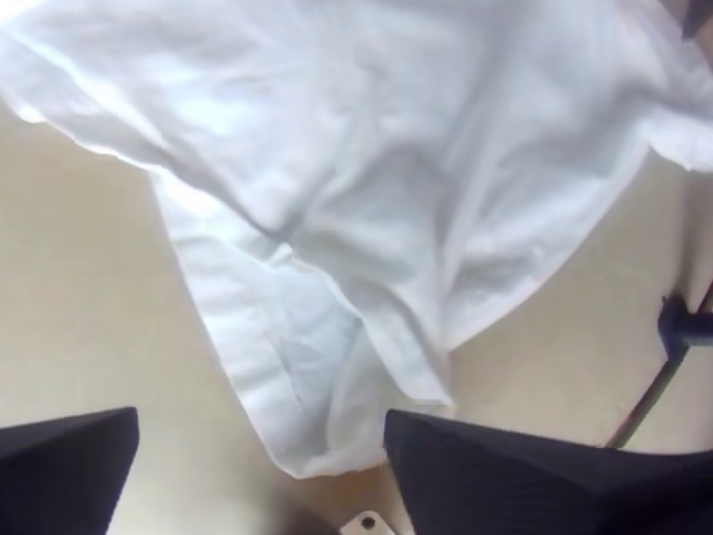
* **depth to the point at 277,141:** 10 inches
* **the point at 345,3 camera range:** 11 inches
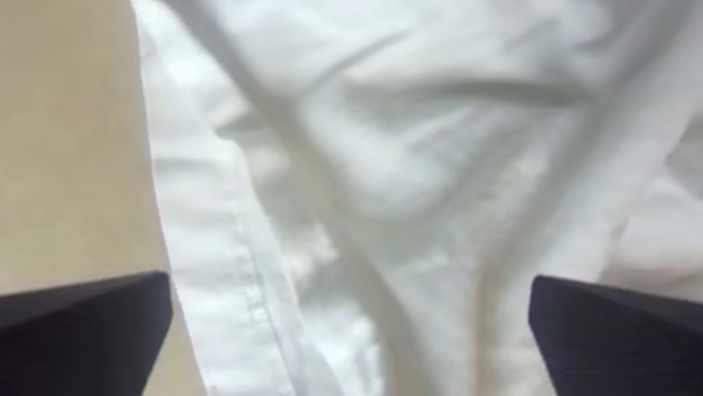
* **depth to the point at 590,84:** 8 inches
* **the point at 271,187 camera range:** 8 inches
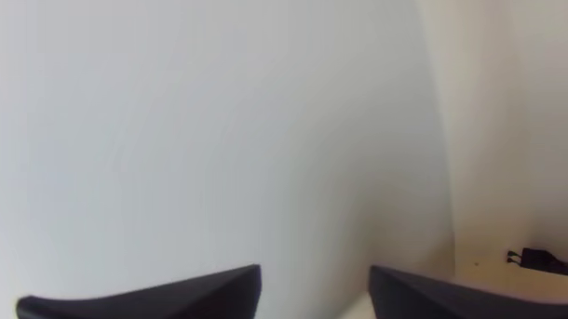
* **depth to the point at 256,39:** 19 inches
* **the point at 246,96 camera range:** 19 inches
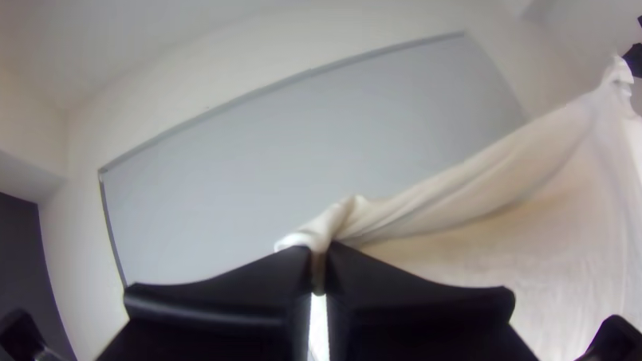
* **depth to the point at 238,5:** 39 inches
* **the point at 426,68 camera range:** 39 inches
